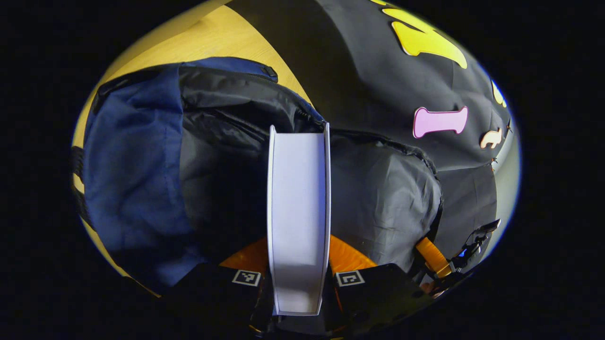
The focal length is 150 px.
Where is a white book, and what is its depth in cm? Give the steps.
Location: (298, 212)
Opposite edges: (267, 220), (330, 220)
Apparent size = 330 - 267 = 63 px
Actual size ~ 3.9 cm
Distance = focal length * actual size / apparent size = 150 * 3.9 / 63 = 9.3 cm
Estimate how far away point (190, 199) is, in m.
0.104
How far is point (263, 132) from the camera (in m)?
0.151
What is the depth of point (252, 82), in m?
0.113
